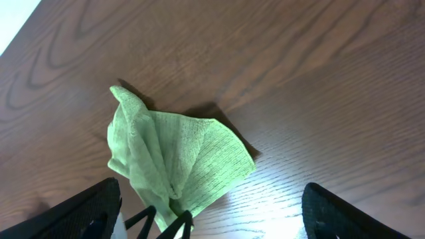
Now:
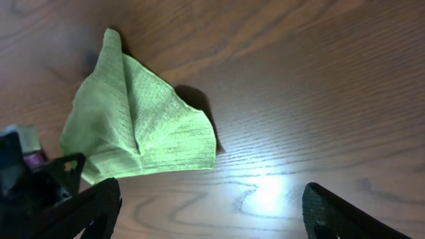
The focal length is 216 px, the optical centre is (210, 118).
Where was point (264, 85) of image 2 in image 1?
[256, 134]
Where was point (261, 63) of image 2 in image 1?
[251, 115]
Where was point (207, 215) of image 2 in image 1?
out of view
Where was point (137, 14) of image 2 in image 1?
[137, 81]
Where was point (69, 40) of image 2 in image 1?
[77, 106]
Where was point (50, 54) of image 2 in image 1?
[60, 119]
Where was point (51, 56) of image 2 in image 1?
[61, 121]
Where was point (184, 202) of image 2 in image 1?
out of view
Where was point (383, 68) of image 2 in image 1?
[358, 111]
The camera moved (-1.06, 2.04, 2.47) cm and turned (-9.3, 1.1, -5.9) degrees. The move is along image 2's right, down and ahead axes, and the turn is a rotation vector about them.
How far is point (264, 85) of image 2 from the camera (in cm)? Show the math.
Match in image 1: (256, 134)
Lens distortion: small
Without the rotation = (256, 134) rotated by (9.3, -1.1, 5.9) degrees = (252, 103)
Disparity in y = 103 - 85 = 18 px
Pixels from centre = 103 - 118 = -15 px
Depth = (focal length · move down - pixels from centre · move ahead) / disparity = (216 · 2.04 - (-15) · 2.47) / 18 = (440.64 - (-37.05)) / 18 = 477.69 / 18 = 26.5 cm
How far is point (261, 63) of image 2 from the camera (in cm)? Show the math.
Match in image 1: (251, 115)
Lens distortion: small
Without the rotation = (251, 115) rotated by (9.3, -1.1, 5.9) degrees = (249, 84)
Disparity in y = 84 - 63 = 21 px
Pixels from centre = 84 - 118 = -34 px
Depth = (focal length · move down - pixels from centre · move ahead) / disparity = (216 · 2.04 - (-34) · 2.47) / 21 = (440.64 - (-83.98)) / 21 = 524.62 / 21 = 25.0 cm
